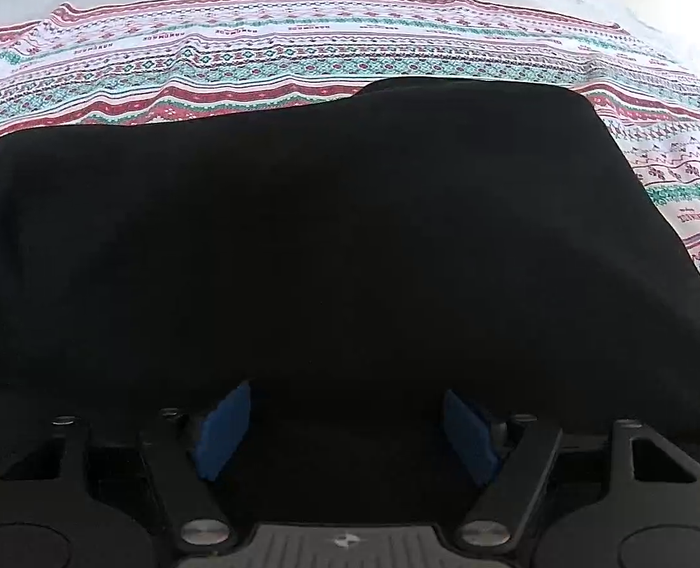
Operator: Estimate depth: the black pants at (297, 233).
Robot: 17.0 cm
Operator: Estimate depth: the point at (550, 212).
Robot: 18.5 cm
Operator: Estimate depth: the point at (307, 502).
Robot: 13.0 cm
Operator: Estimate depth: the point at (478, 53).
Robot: 41.6 cm
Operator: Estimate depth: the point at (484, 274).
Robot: 16.9 cm
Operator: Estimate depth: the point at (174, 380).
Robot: 14.4 cm
